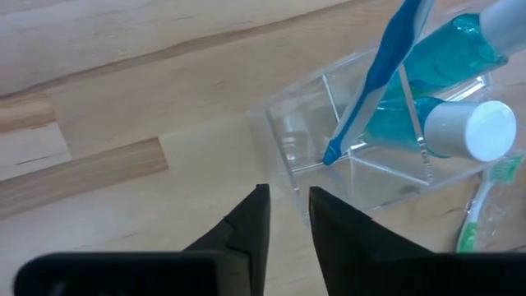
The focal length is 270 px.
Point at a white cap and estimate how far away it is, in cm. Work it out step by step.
Position in the image: (470, 130)
Edges: (470, 102), (470, 159)
Apparent span = 159 - 102 = 57 px
Actual span: about 2.2 cm
Distance = focal length * actual span / apparent span = 270 * 2.2 / 57 = 10.4 cm
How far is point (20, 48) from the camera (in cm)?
15.3
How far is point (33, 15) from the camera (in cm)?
15.2
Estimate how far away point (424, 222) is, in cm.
20.9
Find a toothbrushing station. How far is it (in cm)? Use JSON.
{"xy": [306, 98], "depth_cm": 18.2}
